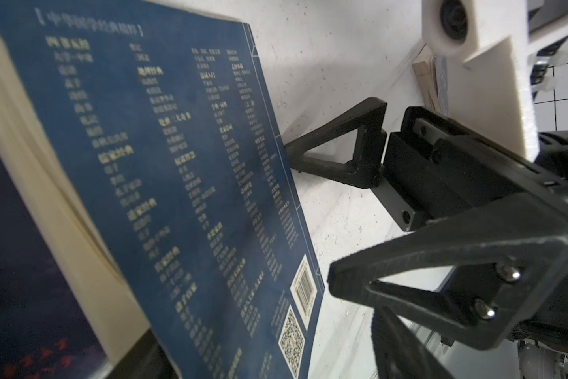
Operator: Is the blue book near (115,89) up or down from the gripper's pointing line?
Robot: up
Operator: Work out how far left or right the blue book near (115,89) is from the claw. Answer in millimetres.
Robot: left by 48 millimetres
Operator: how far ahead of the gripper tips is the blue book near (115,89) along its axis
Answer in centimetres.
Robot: 2.0 centimetres
